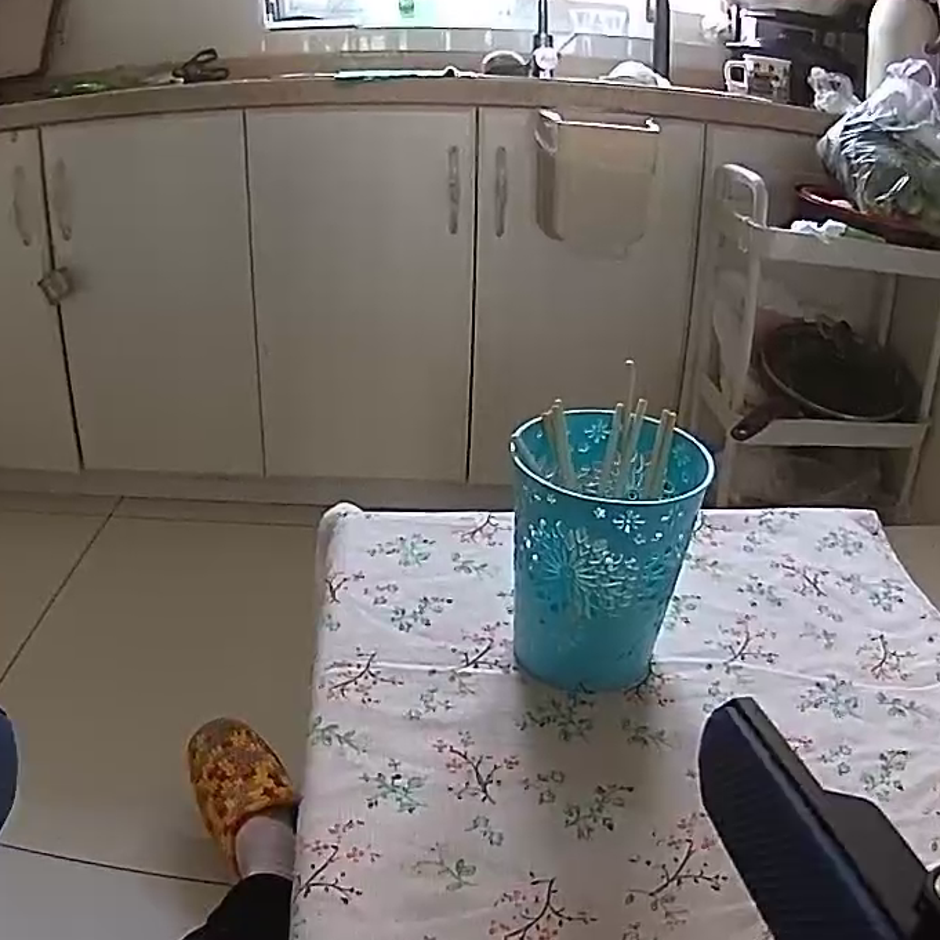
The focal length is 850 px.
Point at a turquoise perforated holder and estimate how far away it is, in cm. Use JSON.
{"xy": [606, 559], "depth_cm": 48.6}
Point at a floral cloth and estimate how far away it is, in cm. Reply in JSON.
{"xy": [635, 853], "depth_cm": 41.9}
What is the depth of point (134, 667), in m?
1.20
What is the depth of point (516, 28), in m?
1.61
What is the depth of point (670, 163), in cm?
121.6
